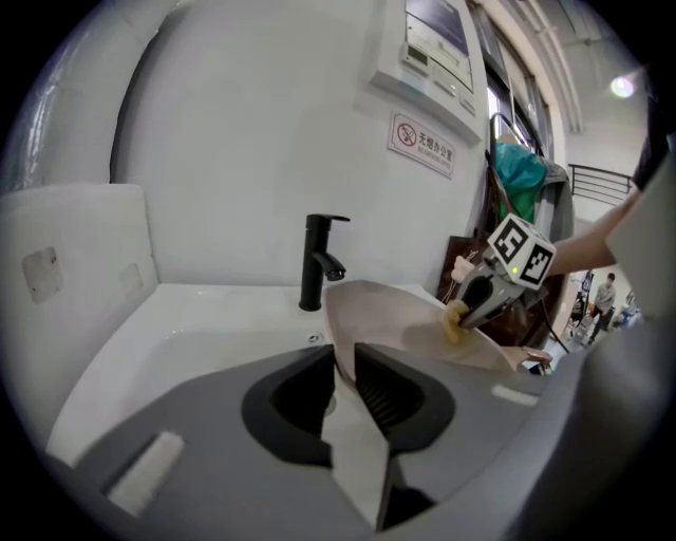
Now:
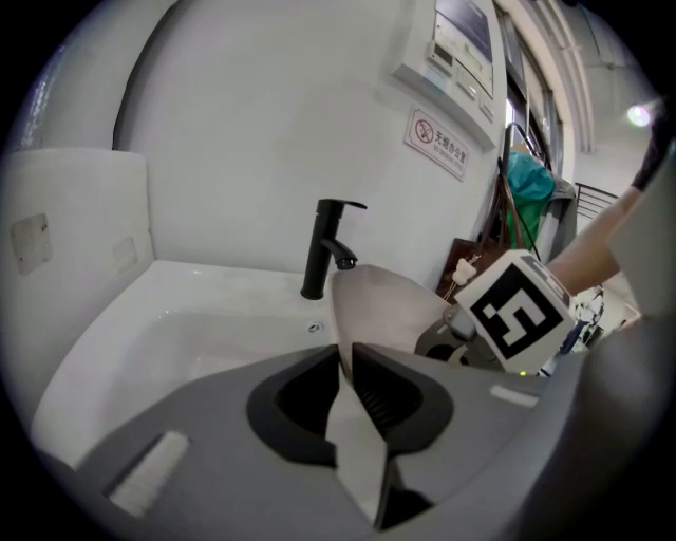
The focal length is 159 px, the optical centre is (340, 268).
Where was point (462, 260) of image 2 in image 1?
[459, 257]
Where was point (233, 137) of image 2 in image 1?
[223, 163]
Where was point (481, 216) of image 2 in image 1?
[474, 210]
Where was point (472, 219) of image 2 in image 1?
[466, 215]
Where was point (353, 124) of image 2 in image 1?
[335, 137]
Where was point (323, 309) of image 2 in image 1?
[321, 319]
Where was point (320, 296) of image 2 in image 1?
[318, 307]
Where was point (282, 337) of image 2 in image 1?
[284, 349]
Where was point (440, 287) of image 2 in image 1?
[441, 287]
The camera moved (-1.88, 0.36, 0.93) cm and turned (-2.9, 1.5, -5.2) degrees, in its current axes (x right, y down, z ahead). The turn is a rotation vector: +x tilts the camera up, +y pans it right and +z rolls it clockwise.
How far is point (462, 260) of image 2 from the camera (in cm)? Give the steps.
Match in image 1: (459, 257)
Lens distortion: too large to triangulate
Depth by eye ≈ 42.6 cm
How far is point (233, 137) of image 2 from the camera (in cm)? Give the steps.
Match in image 1: (223, 163)
Lens distortion: too large to triangulate
Depth by eye ≈ 21.9 cm
